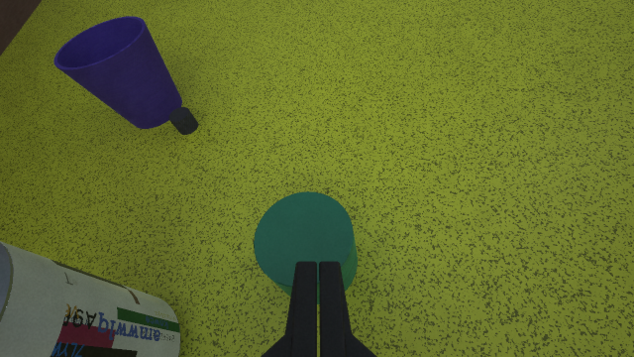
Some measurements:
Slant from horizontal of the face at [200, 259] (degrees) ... 0 degrees
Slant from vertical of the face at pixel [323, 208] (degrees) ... 90 degrees
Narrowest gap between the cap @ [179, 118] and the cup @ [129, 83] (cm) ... 2cm
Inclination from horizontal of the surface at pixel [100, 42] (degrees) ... 81 degrees
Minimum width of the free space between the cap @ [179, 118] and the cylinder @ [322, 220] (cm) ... 16cm
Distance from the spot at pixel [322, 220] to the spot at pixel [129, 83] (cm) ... 22cm
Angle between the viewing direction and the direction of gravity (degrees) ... 36 degrees
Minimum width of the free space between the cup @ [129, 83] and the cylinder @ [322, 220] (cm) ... 19cm
